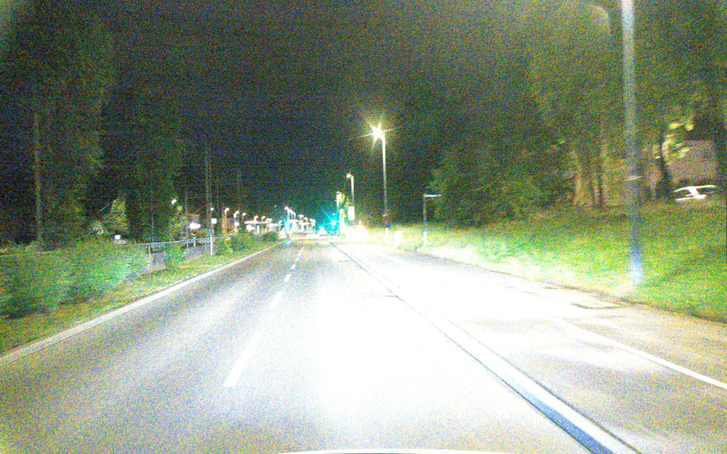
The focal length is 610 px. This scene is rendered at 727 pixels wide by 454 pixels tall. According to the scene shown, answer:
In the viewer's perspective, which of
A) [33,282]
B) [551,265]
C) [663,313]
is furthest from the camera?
[551,265]

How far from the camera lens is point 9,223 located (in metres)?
79.1

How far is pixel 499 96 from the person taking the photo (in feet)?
116

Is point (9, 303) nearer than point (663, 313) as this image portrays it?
Yes

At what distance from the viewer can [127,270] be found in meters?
13.5

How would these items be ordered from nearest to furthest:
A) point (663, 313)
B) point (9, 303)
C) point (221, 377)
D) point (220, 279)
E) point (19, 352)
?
1. point (221, 377)
2. point (19, 352)
3. point (9, 303)
4. point (663, 313)
5. point (220, 279)

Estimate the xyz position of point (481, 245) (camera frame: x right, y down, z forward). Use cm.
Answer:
(457, 85, 2491)

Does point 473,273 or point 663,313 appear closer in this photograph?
point 663,313

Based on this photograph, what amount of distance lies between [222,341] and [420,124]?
219 ft

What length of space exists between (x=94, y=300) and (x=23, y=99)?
4.92 meters

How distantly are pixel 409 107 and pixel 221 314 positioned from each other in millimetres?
63979

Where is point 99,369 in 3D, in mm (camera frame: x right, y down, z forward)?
(-3194, 1650, 7222)

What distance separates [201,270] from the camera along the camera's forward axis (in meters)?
23.7

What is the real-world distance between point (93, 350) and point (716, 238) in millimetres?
10889

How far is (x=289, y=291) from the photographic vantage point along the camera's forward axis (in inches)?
635

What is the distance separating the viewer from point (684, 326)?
8.17 meters

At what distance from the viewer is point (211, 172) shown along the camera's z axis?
35.8 m

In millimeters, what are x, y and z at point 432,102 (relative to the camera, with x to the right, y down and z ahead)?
(7614, -13911, 74034)

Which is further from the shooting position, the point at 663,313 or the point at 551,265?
the point at 551,265

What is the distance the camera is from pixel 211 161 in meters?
35.9

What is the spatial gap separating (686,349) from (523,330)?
2.20 m

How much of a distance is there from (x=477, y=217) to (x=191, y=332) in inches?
1251

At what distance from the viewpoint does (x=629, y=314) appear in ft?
30.5
